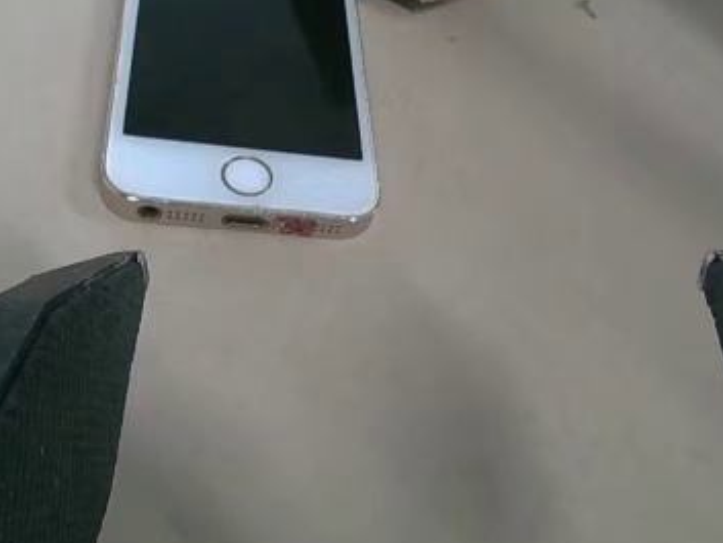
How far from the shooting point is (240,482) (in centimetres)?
12.8

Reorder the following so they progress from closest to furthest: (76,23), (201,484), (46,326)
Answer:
(46,326)
(201,484)
(76,23)

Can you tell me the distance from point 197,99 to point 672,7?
15.1 cm

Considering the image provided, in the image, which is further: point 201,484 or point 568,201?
point 568,201

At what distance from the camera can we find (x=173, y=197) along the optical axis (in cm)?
14.9

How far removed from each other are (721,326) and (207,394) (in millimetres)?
80

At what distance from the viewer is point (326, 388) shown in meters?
0.141

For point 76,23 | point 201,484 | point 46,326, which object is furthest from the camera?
point 76,23

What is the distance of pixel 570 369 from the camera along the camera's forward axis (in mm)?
154

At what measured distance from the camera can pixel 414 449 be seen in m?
0.138

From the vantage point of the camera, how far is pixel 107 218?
5.95 inches

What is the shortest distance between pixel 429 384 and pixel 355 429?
0.017 m

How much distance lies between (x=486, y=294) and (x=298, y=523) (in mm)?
60

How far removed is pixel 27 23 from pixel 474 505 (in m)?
0.137

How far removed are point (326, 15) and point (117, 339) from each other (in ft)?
0.402

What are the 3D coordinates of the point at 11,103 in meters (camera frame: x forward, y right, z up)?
(0.160, -0.071, 0.034)

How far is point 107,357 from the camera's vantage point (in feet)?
0.291

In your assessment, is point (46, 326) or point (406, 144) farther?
point (406, 144)

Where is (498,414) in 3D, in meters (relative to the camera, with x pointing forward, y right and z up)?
(0.146, 0.025, -0.026)

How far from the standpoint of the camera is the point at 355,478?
0.437 feet

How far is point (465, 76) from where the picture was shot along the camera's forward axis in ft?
0.647

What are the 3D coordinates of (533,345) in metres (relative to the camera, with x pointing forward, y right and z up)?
(0.156, 0.033, -0.014)

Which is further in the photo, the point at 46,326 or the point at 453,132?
the point at 453,132
